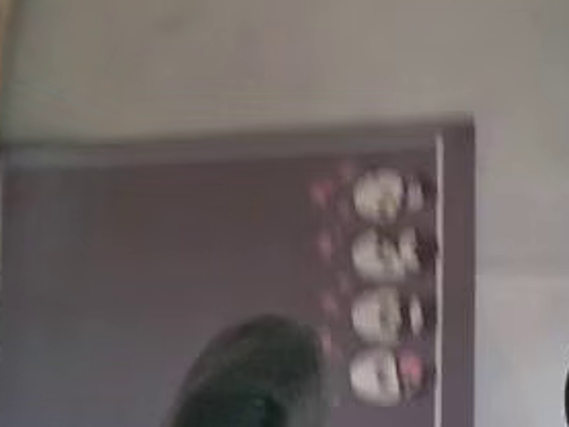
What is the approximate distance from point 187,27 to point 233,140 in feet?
0.453

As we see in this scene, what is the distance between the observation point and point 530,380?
605 mm

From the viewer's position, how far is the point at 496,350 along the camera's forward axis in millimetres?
620

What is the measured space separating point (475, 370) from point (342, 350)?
108 millimetres

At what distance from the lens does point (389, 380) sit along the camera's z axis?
63.7 centimetres

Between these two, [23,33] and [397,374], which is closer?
[397,374]

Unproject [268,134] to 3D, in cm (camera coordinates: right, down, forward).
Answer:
(-1.2, -7.0, 76.4)

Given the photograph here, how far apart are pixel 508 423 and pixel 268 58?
1.331ft

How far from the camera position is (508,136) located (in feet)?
2.209

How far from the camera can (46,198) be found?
820mm

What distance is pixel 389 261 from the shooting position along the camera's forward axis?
0.668 metres

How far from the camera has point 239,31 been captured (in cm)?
82.5

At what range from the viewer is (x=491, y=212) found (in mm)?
655

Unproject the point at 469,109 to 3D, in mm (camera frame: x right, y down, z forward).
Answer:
(156, -87, 694)

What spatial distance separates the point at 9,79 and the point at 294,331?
2.750 ft

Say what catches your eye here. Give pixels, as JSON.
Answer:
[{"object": "purple mat", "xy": [214, 267]}]
